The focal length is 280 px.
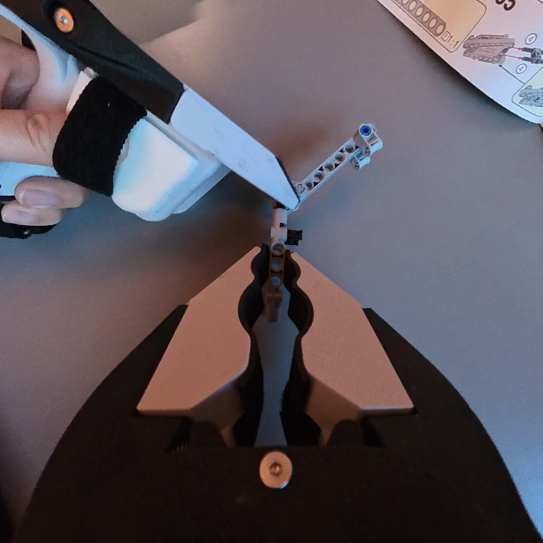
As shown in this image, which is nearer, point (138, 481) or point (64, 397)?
point (138, 481)

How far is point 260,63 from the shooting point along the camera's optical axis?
0.204 meters

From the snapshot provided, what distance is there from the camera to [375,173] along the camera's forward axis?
7.14 inches

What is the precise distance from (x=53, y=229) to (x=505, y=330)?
0.270 metres

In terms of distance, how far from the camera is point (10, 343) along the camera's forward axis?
0.152 metres

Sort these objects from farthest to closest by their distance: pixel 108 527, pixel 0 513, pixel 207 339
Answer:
pixel 0 513 > pixel 207 339 > pixel 108 527

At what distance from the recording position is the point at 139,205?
0.126 meters

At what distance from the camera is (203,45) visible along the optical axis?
20.7cm

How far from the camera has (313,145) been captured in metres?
0.187

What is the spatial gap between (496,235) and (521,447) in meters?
0.119

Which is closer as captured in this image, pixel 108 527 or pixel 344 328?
pixel 108 527

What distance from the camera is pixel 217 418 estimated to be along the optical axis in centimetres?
6.8

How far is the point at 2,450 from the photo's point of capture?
13.9cm

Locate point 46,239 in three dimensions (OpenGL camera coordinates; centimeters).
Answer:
(-13.1, 1.9, -16.8)

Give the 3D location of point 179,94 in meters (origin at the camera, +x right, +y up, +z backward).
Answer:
(-0.033, 0.064, -0.104)

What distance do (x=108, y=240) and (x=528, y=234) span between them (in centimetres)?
25.9

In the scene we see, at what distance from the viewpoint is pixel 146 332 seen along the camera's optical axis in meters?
0.154

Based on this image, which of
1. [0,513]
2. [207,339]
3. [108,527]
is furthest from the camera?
[0,513]

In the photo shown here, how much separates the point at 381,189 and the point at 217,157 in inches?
4.41

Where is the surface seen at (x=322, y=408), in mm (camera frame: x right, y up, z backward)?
(13, -35, -69)

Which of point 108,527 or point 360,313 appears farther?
point 360,313

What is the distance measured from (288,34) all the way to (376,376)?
9.77 inches

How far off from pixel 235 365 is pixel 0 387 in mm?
151
